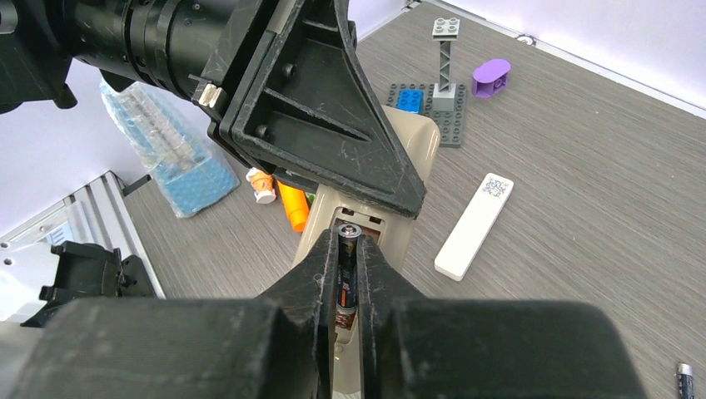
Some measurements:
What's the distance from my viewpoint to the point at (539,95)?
55.5 cm

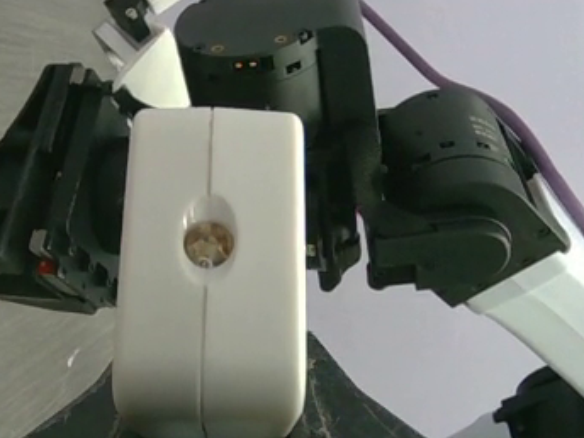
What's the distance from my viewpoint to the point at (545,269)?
32.4 cm

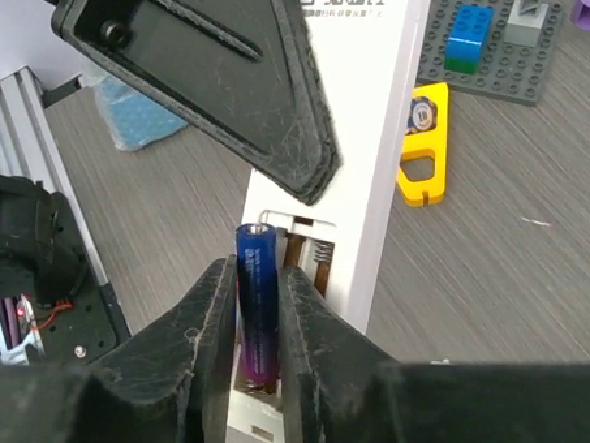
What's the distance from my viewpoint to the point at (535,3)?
54.6 cm

